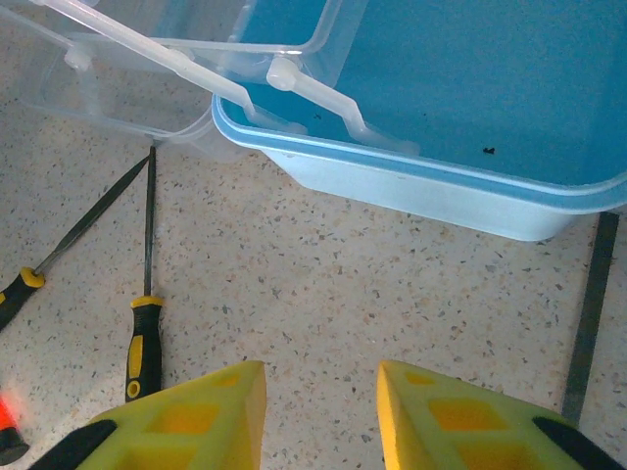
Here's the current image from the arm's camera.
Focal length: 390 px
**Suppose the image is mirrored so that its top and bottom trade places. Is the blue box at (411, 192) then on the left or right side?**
right

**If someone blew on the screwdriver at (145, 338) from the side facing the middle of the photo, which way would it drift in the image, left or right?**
left

